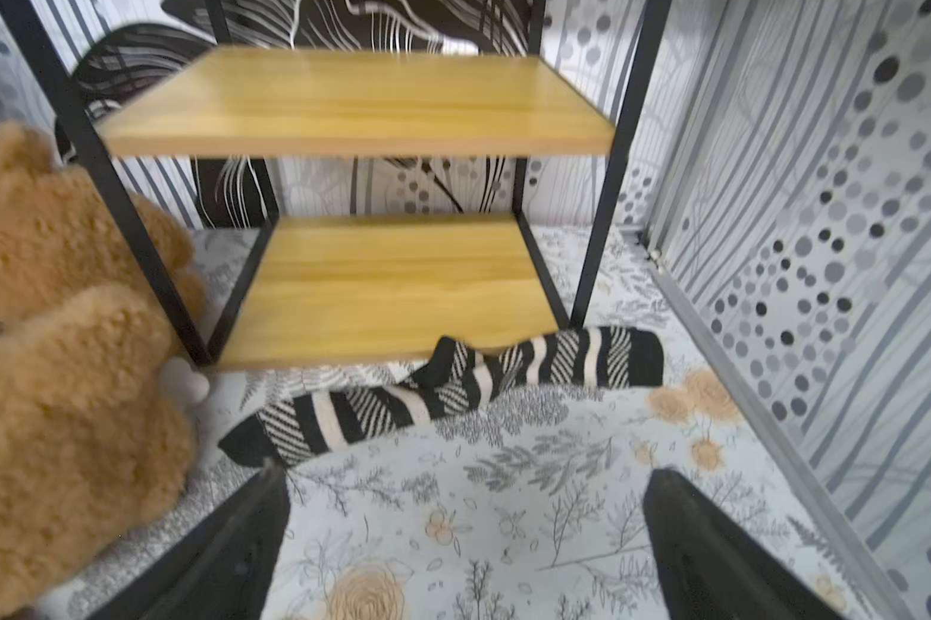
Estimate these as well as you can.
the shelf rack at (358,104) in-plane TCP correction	left 7.4 cm; up 5.8 cm
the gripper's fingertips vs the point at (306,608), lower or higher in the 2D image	higher
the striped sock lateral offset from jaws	left 0.8 cm
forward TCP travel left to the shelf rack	21.5 cm
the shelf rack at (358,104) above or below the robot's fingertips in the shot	above
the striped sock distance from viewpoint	28.0 cm
